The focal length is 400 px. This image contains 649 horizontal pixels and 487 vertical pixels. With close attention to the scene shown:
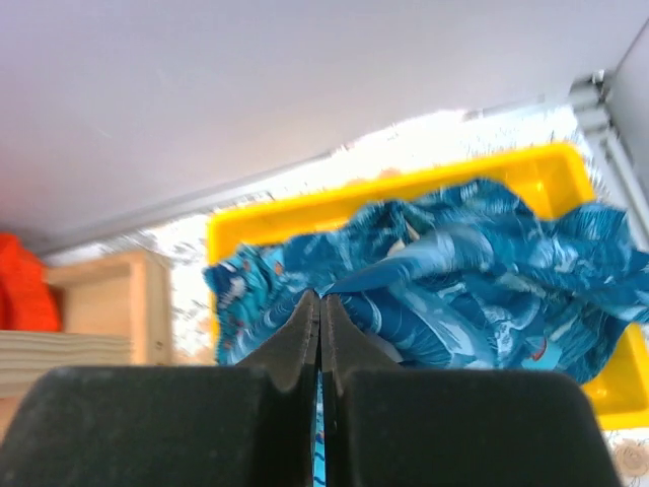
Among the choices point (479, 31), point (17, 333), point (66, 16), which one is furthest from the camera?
point (479, 31)

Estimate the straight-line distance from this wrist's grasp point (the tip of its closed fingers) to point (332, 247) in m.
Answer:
0.24

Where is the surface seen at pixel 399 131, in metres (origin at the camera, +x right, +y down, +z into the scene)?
(0.090, -0.141, 0.482)

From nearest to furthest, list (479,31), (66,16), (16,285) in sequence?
(66,16)
(479,31)
(16,285)

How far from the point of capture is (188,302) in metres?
0.48

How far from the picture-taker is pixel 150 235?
0.51 meters

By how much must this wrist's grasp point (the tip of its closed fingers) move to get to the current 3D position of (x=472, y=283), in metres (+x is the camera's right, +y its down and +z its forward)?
(0.119, 0.009, 0.169)

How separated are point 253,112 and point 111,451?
411 millimetres

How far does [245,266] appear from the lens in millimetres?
402

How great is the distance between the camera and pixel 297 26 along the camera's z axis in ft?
1.04

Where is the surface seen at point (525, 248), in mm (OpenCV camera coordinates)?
(166, 0, 328)

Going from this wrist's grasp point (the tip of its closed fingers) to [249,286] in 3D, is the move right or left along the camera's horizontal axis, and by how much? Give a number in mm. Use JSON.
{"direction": "left", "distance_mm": 73}

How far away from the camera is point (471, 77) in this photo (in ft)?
1.36

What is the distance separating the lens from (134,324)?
42.4cm

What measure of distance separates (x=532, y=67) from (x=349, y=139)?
211 mm

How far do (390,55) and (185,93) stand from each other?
193 millimetres

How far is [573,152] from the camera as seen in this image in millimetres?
365

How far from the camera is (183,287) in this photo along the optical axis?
483 millimetres

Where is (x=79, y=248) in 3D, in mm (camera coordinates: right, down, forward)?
(-332, 0, 535)

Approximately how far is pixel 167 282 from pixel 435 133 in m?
0.37

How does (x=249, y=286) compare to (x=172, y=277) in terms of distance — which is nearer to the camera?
(x=249, y=286)

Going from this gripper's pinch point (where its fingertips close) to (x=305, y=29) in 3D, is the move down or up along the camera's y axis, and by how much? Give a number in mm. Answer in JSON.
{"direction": "up", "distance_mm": 196}

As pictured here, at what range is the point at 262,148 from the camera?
18.58 inches

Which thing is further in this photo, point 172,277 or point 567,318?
point 172,277

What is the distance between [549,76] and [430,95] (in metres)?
0.14

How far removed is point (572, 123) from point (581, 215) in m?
0.15
